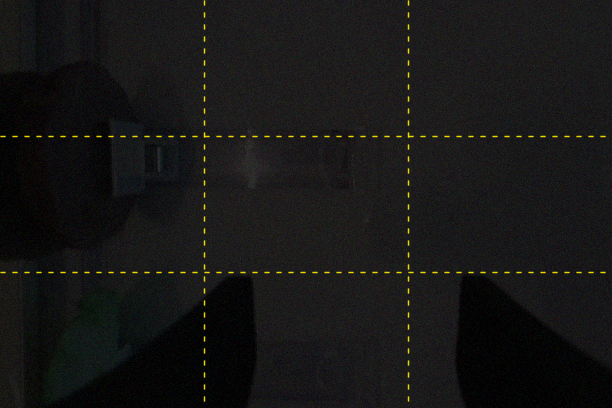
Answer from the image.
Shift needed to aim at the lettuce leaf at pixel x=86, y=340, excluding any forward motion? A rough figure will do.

129 mm to the left; 92 mm down

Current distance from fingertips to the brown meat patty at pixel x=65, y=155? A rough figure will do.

185 mm

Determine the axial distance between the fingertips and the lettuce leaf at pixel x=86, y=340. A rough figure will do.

118 mm

